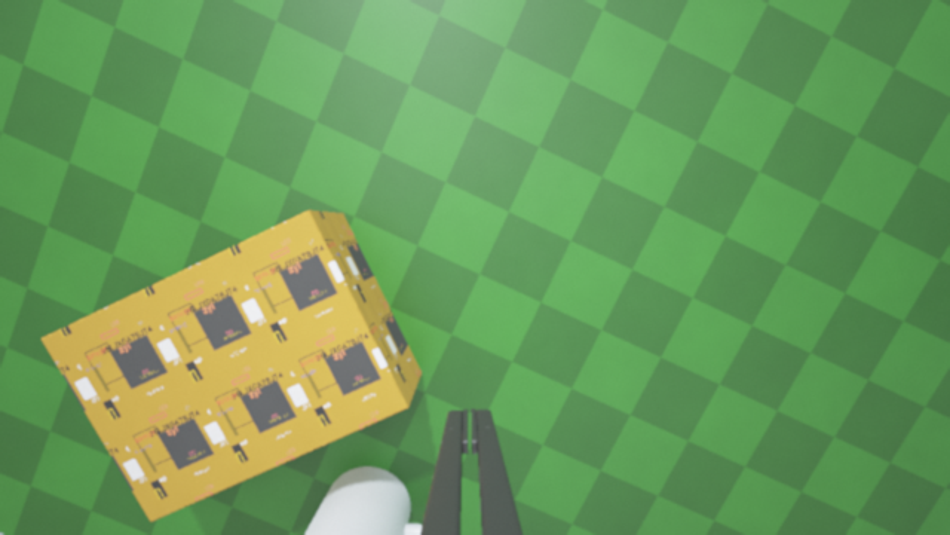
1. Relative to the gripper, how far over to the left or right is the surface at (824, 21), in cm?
24.2 centimetres to the right to line up with the surface at (824, 21).
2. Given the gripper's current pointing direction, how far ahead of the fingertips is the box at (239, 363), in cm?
The box at (239, 363): 7.7 centimetres.
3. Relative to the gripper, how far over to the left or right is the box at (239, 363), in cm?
13.6 centimetres to the left, approximately.
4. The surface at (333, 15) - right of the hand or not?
No
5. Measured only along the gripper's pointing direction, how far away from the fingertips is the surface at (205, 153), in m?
I'd say 0.130 metres.
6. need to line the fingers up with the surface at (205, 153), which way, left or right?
Left, I think.
